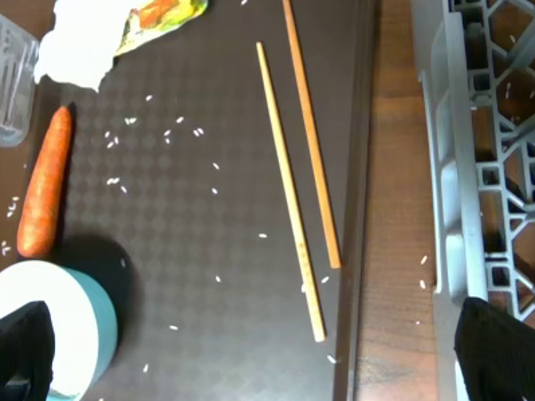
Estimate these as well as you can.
Two claims: the chopstick at (314, 309) is to the left of the carrot at (38, 227), or the chopstick at (314, 309) is to the right of the carrot at (38, 227), from the camera's view. Which direction appears in the false claim: right or left?
(a) left
(b) right
a
Is it wrong to say that the carrot at (38, 227) sits left of the chopstick at (314, 309) from the camera's point of view?
(a) no
(b) yes
a
